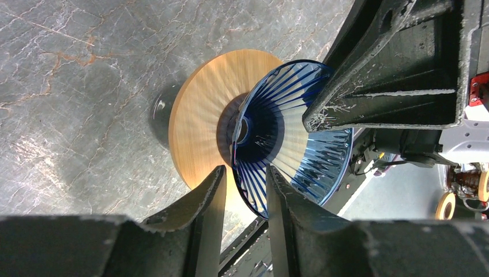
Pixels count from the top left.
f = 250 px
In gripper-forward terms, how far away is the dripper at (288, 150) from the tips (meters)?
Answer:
0.038 meters
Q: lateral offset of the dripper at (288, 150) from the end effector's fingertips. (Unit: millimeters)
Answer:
34 millimeters right
